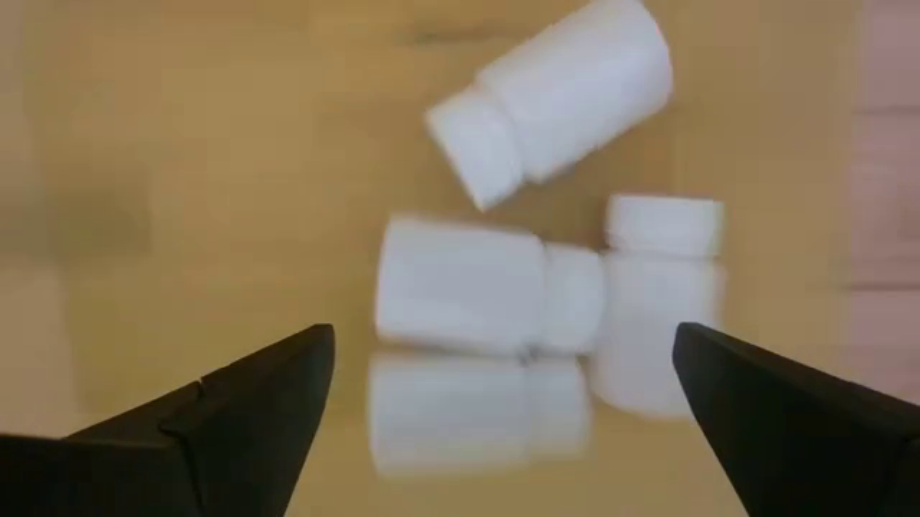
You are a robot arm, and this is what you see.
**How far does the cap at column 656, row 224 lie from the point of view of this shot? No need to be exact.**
Approximately 6 inches.

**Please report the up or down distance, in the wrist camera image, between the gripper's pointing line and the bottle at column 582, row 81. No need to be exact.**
Up 2 inches.

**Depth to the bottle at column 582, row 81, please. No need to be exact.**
Approximately 5 inches.

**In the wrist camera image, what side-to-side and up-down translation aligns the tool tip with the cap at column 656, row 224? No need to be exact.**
Right 2 inches / up 1 inch.

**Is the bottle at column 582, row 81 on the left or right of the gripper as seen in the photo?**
Right.

